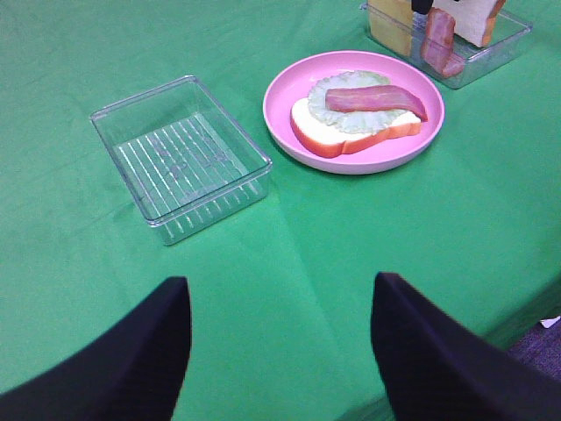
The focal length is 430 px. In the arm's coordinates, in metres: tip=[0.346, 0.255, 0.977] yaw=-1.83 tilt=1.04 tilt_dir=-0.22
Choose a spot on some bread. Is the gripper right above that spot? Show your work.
Bread: pixel (322, 139)
Spot straight below the gripper: below the image
Gap right in the image ≈ 0.041 m
Gap up in the image ≈ 0.298 m
Image right, in the arm's axes = (cos(yaw), sin(yaw)) = (cos(-1.83), sin(-1.83)) = (-0.256, -0.967)
Image up, in the arm's axes = (-sin(yaw), cos(yaw)) = (0.967, -0.256)
Move = gap right * image right + gap up * image up = 0.041 * (-0.256, -0.967) + 0.298 * (0.967, -0.256) = (0.278, -0.116) m
Target = tip + move = (0.346, 0.255) + (0.278, -0.116) = (0.624, 0.139) m
Distance to move = sqrt(0.278^2 + (-0.116)^2) = 0.301 m
Lined up (within 0.02 m)? 0.301 >= 0.02, so no
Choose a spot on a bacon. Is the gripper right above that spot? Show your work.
Bacon: pixel (380, 96)
Spot straight below the gripper: below the image
Gap right in the image ≈ 0.113 m
Gap up in the image ≈ 0.360 m
Image right, in the arm's axes = (cos(yaw), sin(yaw)) = (cos(-1.83), sin(-1.83)) = (-0.256, -0.967)
Image up, in the arm's axes = (-sin(yaw), cos(yaw)) = (0.967, -0.256)
Move = gap right * image right + gap up * image up = 0.113 * (-0.256, -0.967) + 0.360 * (0.967, -0.256) = (0.319, -0.201) m
Target = tip + move = (0.346, 0.255) + (0.319, -0.201) = (0.665, 0.054) m
Distance to move = sqrt(0.319^2 + (-0.201)^2) = 0.377 m
Lined up (within 0.02 m)? 0.377 >= 0.02, so no
